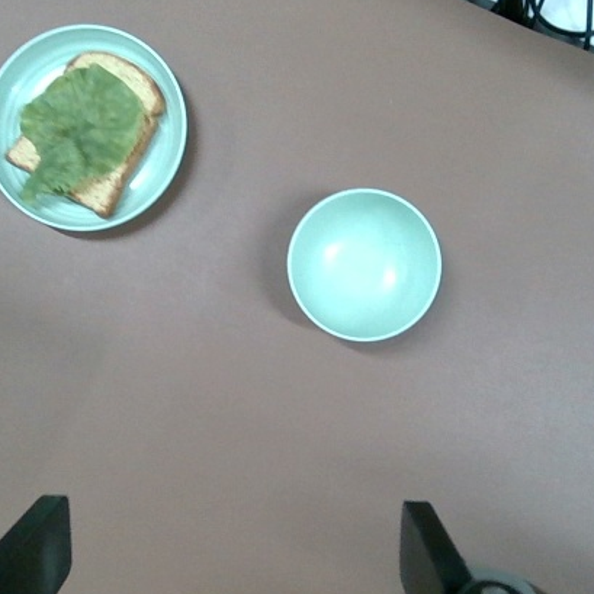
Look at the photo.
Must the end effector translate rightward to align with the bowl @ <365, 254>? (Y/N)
Y
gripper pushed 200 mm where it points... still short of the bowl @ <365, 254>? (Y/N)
Y
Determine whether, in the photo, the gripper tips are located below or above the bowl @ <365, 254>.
below
